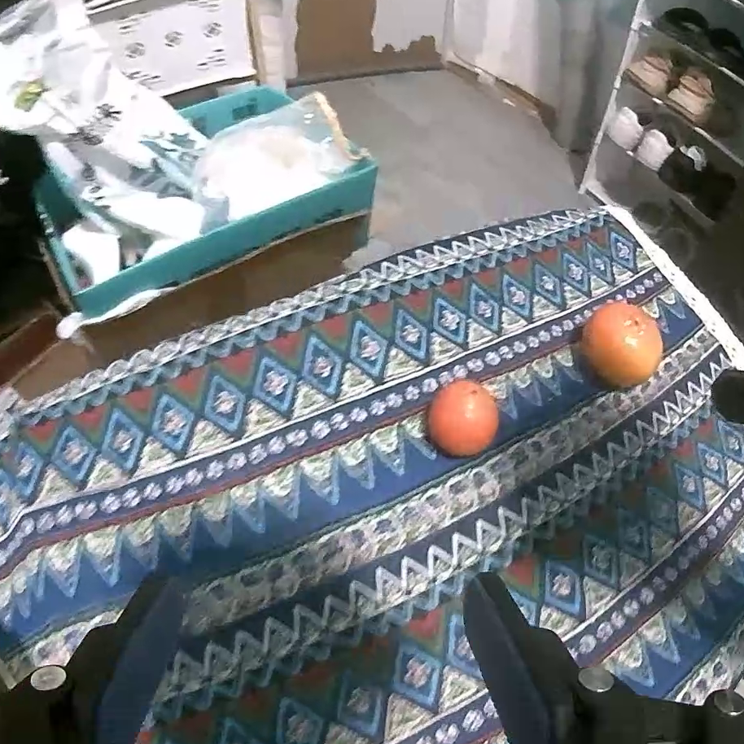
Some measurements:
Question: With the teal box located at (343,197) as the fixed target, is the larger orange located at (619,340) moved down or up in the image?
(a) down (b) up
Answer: b

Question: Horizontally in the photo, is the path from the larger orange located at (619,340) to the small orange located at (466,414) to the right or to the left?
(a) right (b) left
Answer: b

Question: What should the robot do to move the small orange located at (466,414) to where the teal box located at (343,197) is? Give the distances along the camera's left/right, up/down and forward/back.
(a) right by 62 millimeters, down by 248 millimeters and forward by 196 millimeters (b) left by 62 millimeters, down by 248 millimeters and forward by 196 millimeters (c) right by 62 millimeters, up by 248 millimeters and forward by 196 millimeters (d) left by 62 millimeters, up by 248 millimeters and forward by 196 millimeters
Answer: d

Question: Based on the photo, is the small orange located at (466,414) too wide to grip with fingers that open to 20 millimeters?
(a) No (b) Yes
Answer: b

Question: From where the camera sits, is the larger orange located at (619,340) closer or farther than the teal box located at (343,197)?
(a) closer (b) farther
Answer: a

